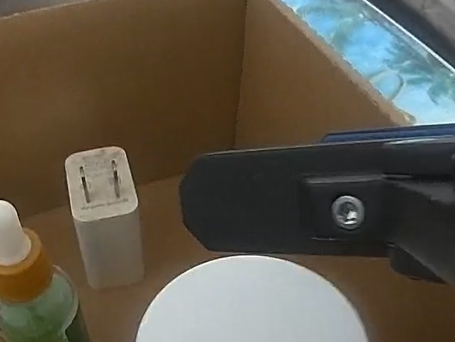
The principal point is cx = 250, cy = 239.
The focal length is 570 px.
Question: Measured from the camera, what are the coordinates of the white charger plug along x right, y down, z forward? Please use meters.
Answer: (-0.055, -0.003, 0.217)

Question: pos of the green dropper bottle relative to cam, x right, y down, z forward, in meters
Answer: (-0.069, 0.027, 0.171)

